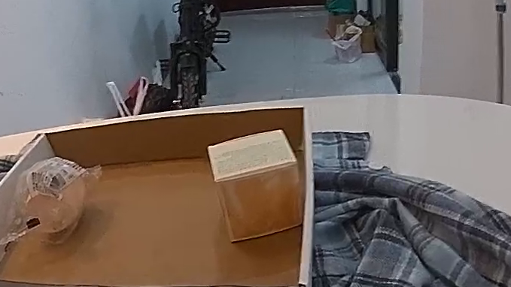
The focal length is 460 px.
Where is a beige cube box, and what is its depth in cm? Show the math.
Position in the image: (253, 171)
Opposite edges: (247, 136), (271, 233)
Apparent size = √((271 − 247)² + (233 − 136)²) = 100 px
Actual size ≈ 6.4 cm
Distance = focal length × actual size / apparent size = 460 × 6.4 / 100 = 29.4 cm
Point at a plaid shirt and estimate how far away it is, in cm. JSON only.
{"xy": [421, 273], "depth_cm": 23.9}
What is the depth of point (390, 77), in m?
2.416
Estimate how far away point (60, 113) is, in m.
1.537
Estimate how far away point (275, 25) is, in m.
3.462
